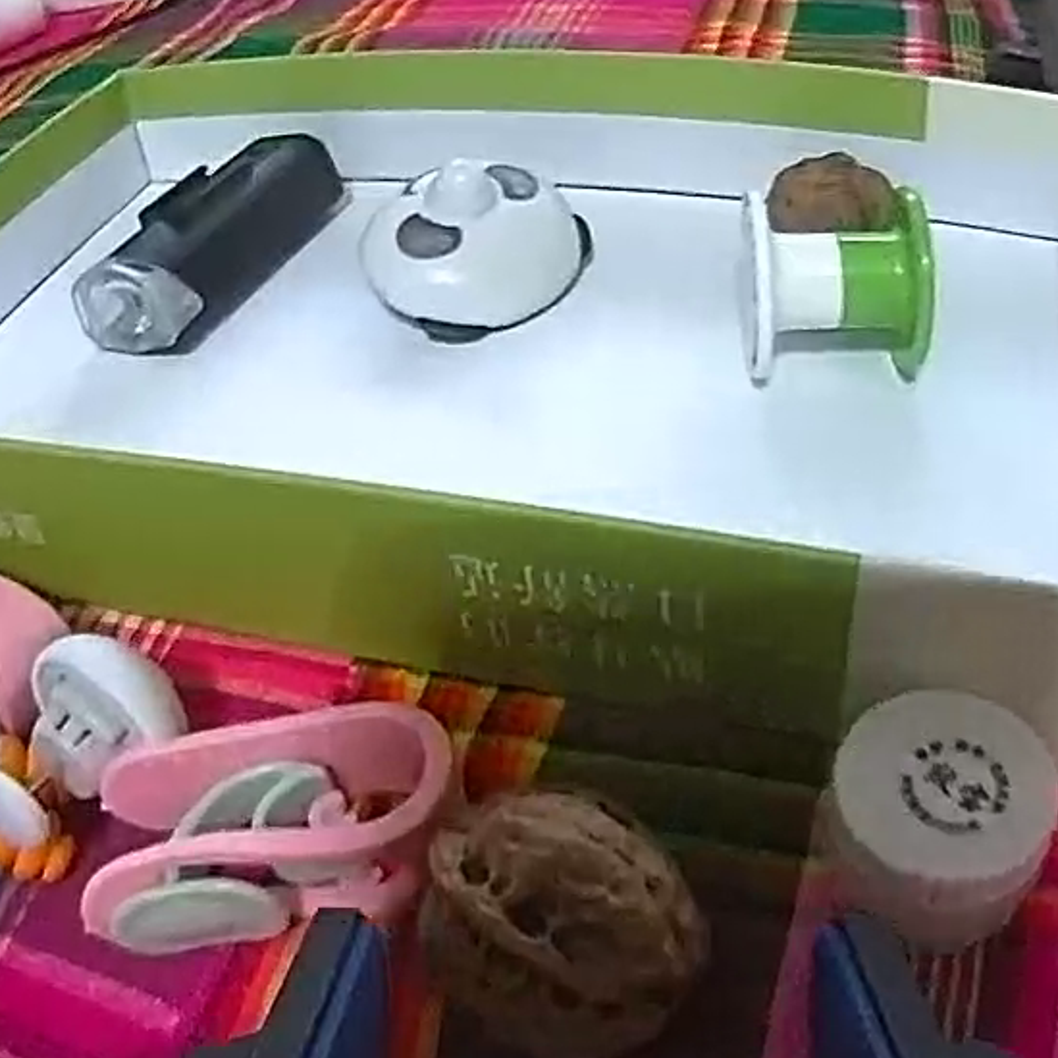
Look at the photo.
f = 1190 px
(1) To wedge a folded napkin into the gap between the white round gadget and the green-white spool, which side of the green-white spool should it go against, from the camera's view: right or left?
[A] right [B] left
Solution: [B]
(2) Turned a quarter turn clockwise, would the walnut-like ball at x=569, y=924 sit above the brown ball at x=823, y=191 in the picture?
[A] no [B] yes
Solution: [B]
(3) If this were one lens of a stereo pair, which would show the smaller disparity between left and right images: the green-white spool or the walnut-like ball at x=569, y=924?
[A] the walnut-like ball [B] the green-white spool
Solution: [B]
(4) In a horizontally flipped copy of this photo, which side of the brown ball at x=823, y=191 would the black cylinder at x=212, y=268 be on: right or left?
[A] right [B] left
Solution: [A]
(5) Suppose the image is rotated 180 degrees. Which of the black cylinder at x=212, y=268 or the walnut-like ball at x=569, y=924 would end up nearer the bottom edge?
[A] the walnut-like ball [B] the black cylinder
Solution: [B]
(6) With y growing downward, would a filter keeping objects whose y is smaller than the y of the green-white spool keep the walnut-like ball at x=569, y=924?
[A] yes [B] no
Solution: [B]
